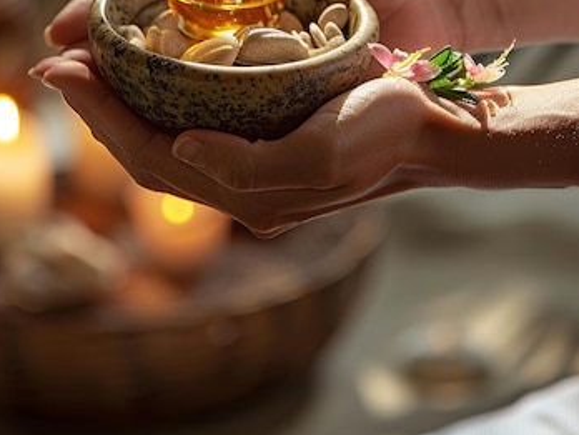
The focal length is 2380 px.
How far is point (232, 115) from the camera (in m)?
0.891
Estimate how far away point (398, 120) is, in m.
0.906
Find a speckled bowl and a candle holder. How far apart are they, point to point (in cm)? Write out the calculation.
Speckled bowl: pixel (225, 85), depth ≈ 88.2 cm
Candle holder: pixel (140, 322), depth ≈ 133.6 cm
Offset in the image plane ≈ 16.6 cm
Depth offset = 133.6 - 88.2 = 45.4 cm
Straight-line distance = √(offset in the image plane² + depth offset²) = √(16.6² + 45.4²) = 48.3 cm
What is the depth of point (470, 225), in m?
1.627
